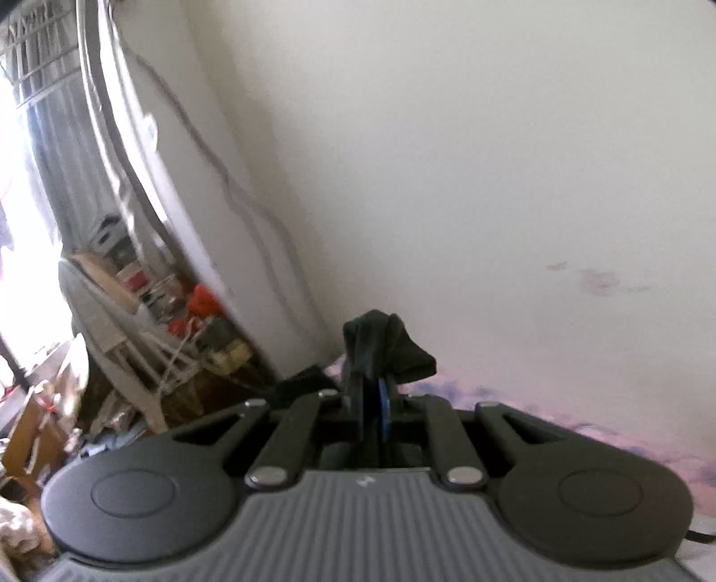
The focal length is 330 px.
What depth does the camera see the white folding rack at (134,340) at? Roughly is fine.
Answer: It's roughly 57cm from the lens.
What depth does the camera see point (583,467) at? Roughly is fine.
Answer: It's roughly 5cm from the lens.
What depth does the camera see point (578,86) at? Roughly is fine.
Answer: It's roughly 16cm from the lens.
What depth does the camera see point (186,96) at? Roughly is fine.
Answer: It's roughly 49cm from the lens.
